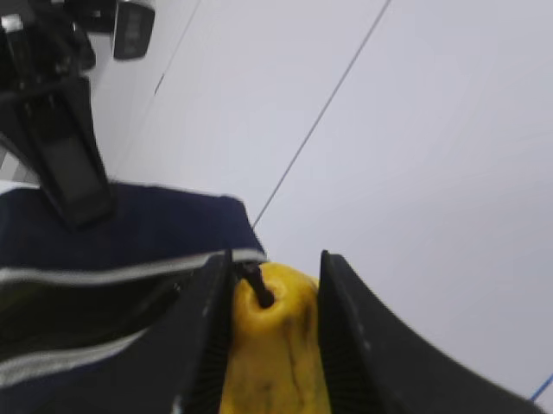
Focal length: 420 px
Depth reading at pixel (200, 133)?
The distance between the lens and pixel (200, 133) is 73.2 cm.
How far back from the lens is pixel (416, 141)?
Pixel (416, 141) sits 49.4 cm from the camera.
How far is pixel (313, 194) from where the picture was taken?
Along the camera's viewing axis, pixel (313, 194) is 58.3 cm out.
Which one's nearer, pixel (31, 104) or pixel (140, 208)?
Between pixel (31, 104) and pixel (140, 208), the lens is nearest to pixel (31, 104).
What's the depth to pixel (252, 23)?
Looking through the camera, pixel (252, 23) is about 67.2 cm away.
